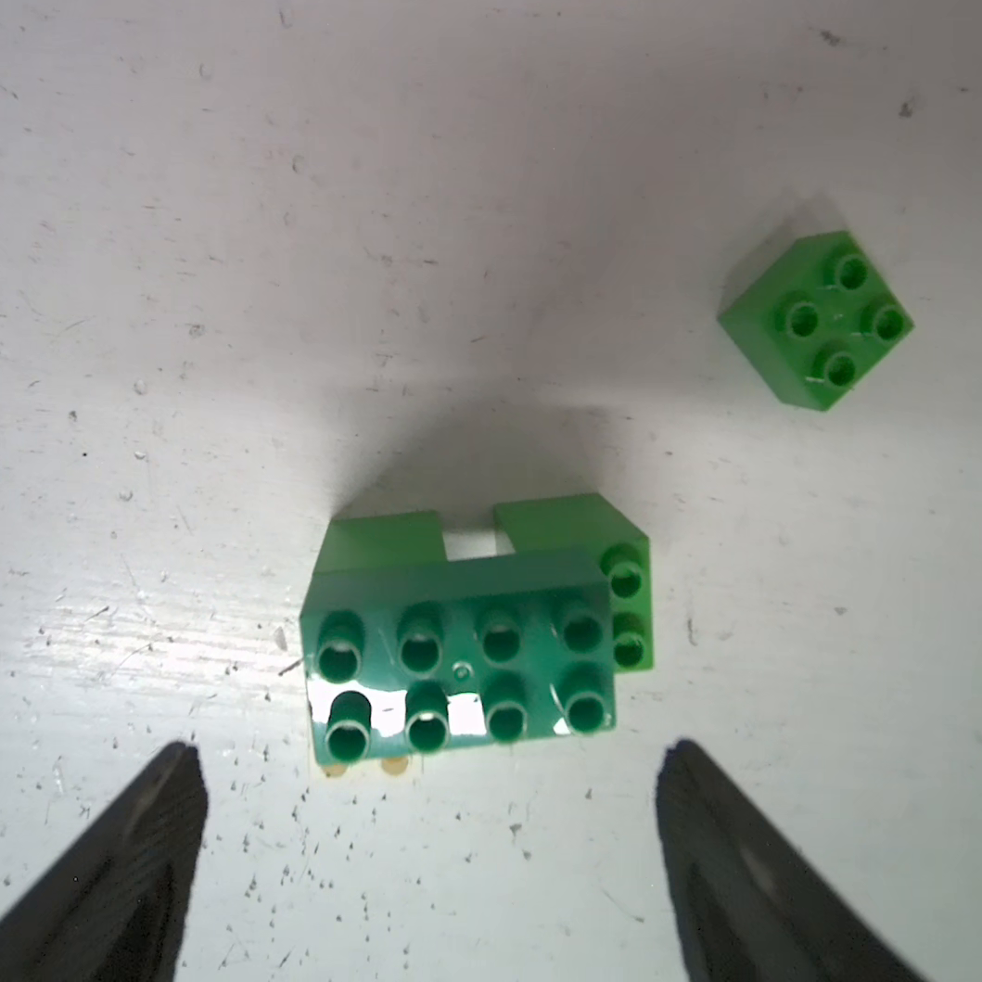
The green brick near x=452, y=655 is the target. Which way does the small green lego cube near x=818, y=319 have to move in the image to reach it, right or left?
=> left
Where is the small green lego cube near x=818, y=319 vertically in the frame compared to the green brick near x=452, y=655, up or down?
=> up
